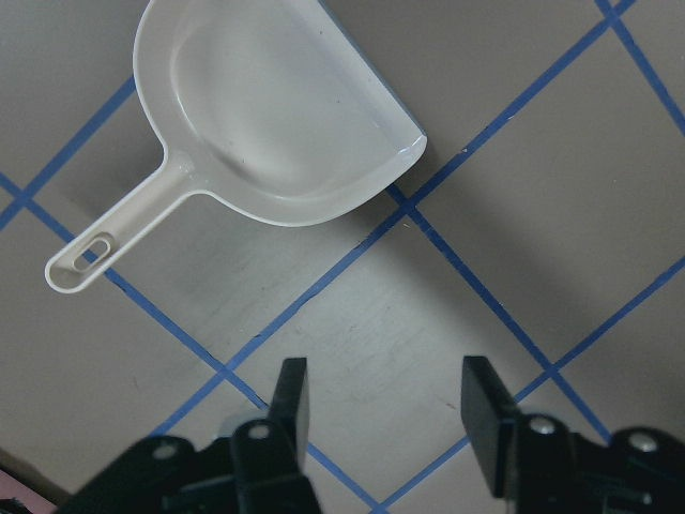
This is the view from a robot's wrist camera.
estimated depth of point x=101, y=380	0.483 m.
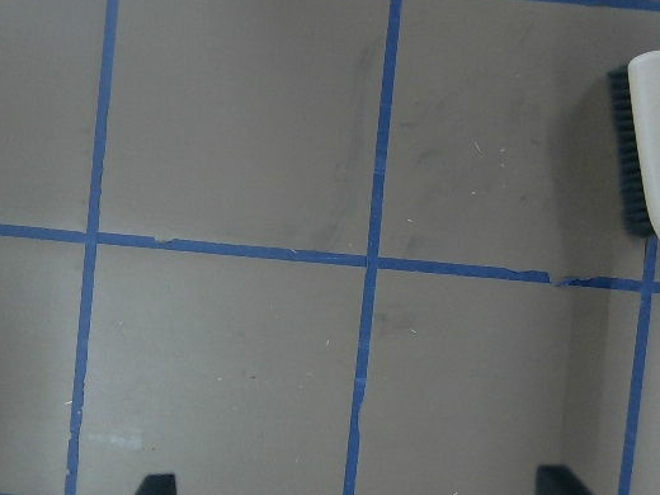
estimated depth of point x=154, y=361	0.503 m.
